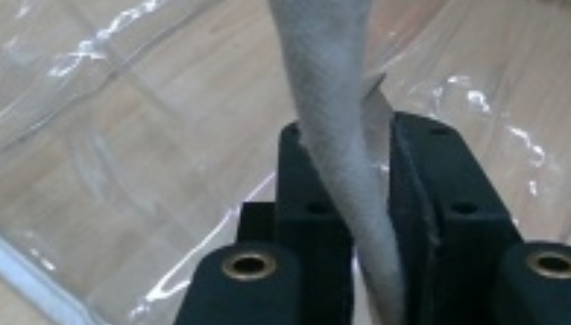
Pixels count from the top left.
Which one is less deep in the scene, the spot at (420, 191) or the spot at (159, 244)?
The spot at (420, 191) is closer.
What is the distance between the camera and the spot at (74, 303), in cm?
Maybe 21.2 centimetres.
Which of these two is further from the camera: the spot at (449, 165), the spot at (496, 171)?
The spot at (496, 171) is more distant.
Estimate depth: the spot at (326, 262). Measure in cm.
Estimated at 8.3 centimetres.
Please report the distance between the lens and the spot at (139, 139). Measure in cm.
Approximately 25.8 centimetres.
